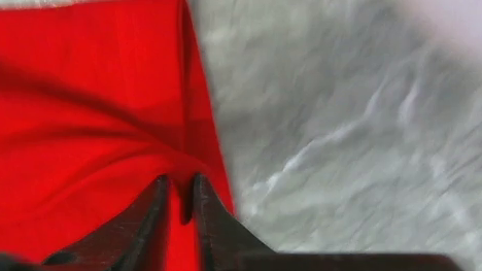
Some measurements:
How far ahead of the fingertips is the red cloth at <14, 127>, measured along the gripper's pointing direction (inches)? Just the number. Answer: 1.1
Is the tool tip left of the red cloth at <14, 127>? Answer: Nope
